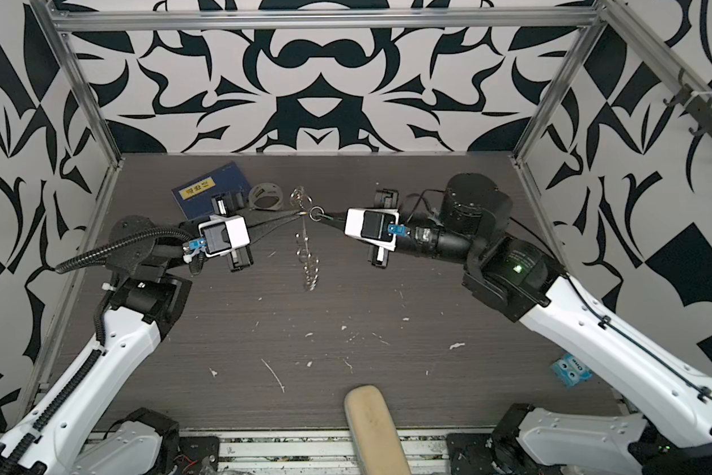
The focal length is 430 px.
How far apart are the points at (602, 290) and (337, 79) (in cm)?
77.5
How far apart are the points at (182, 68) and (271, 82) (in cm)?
22.1
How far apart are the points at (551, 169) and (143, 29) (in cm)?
107.1
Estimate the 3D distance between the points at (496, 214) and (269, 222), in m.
0.260
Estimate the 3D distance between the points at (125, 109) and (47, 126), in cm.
21.9
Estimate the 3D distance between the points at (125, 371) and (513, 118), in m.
1.128
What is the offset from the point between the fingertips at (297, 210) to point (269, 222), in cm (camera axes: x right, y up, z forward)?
-3.6, -1.5, -1.7
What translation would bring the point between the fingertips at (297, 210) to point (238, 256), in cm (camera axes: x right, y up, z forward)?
-7.3, -5.6, -2.5
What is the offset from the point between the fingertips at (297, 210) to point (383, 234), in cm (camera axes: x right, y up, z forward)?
9.1, -2.3, -10.3
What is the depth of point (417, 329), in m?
0.914
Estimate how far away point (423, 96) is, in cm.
113.6
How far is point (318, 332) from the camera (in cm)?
90.3
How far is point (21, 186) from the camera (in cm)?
87.4
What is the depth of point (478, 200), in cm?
46.3
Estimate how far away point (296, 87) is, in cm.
110.8
